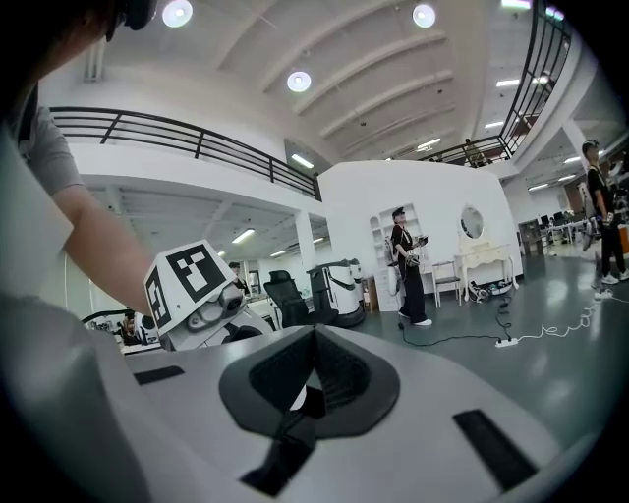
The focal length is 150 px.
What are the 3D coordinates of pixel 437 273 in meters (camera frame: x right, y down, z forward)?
(2.176, 0.346, 2.215)

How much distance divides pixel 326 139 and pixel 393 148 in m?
3.35

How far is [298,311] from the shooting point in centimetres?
147.4

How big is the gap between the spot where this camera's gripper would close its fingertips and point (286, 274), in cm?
193.4

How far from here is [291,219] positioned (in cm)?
402.0

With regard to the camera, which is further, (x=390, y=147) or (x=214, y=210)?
(x=390, y=147)

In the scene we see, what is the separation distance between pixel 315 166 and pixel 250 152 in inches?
151.43

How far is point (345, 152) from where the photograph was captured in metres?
5.89

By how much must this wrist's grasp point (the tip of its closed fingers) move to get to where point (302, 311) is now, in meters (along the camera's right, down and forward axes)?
(-0.151, 0.609, 1.532)

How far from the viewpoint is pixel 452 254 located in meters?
2.10

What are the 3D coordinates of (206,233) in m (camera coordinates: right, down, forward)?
(-2.810, -0.541, 3.315)

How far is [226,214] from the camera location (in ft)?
9.91

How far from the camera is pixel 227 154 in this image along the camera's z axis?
2234 millimetres

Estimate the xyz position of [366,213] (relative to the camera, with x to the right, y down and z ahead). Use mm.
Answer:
(1095, -889, 3101)

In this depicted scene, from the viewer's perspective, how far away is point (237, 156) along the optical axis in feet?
7.80

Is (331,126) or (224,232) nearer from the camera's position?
(224,232)

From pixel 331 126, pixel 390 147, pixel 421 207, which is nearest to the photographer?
pixel 421 207

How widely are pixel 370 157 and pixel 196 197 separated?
749.5cm

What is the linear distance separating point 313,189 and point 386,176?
2.07 meters

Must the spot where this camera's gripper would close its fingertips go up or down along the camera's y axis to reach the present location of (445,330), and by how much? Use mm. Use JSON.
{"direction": "down", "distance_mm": 806}

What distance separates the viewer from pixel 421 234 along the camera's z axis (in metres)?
2.40

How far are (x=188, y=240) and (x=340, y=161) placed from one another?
646.9cm

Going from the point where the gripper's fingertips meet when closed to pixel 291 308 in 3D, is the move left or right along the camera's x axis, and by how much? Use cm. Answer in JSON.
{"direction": "left", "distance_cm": 23.7}

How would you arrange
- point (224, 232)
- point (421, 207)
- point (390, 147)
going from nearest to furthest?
point (421, 207) < point (224, 232) < point (390, 147)

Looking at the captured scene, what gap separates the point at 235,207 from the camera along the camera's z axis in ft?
9.33

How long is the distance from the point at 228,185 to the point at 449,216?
3.78 metres

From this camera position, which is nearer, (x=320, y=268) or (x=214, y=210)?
(x=320, y=268)
